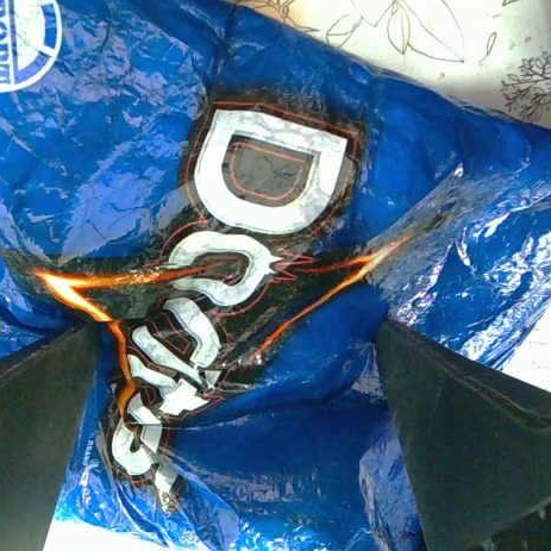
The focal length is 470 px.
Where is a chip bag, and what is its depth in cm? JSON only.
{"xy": [195, 181], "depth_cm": 10.8}
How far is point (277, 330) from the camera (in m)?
0.125
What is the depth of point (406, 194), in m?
0.113
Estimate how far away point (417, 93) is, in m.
0.111
